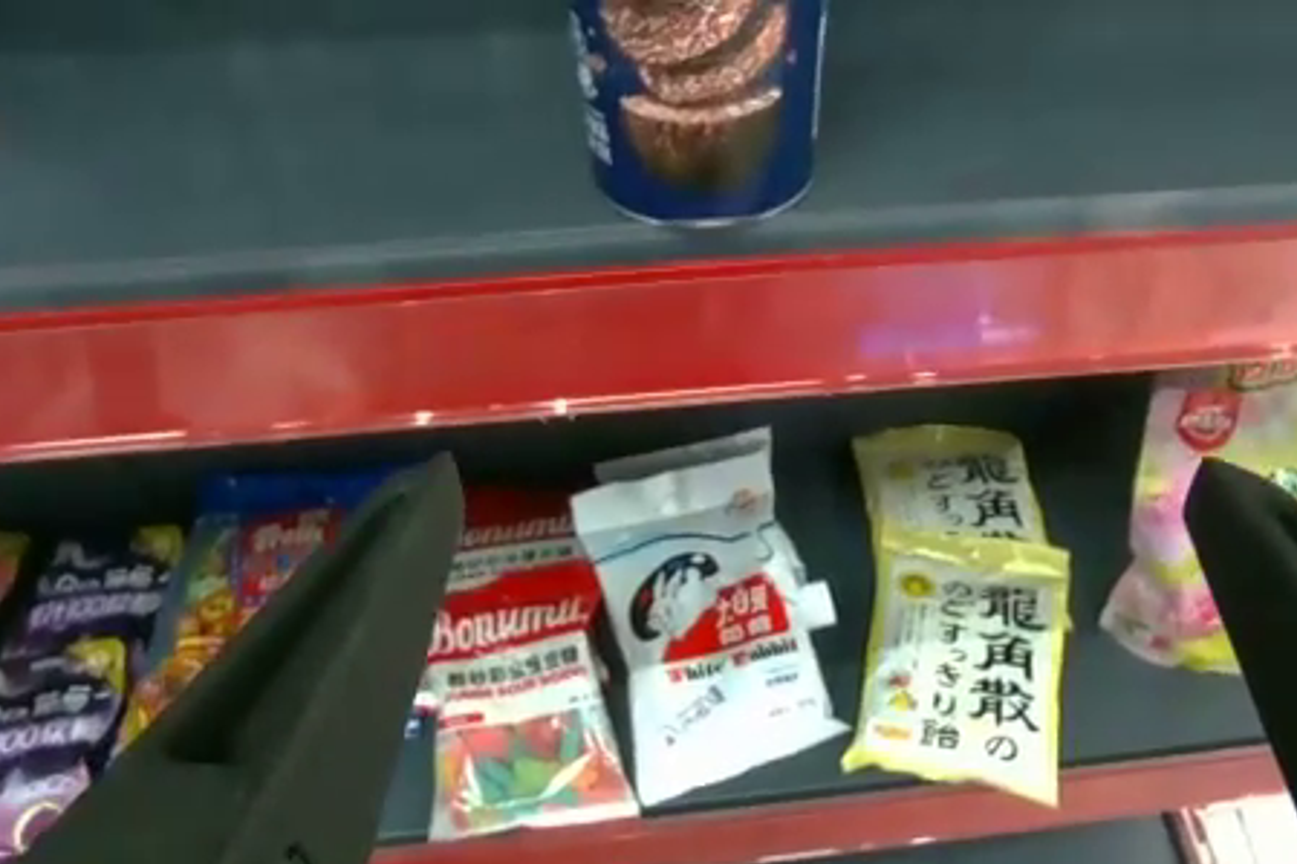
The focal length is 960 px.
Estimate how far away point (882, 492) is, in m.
0.724
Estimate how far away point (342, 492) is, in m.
0.697
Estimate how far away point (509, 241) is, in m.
0.259
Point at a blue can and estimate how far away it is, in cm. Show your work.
Location: (694, 105)
Opposite edges: (587, 112), (818, 112)
Apparent span = 818 - 587 = 231 px
Real span ~ 6.1 cm
Depth = focal length * real span / apparent span = 960 * 6.1 / 231 = 25.4 cm
